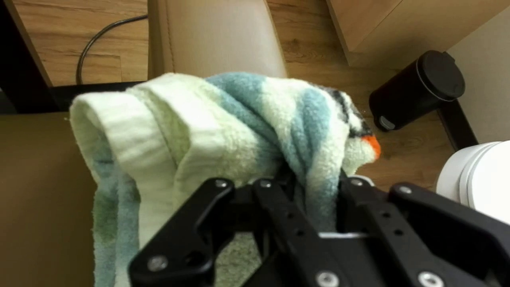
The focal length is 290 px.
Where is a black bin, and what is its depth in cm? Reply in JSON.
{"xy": [427, 85], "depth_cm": 105.2}
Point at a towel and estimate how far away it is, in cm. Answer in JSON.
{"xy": [181, 130], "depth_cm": 14.3}
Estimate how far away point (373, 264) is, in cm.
8.7
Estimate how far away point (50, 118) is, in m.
0.383
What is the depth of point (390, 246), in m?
0.086
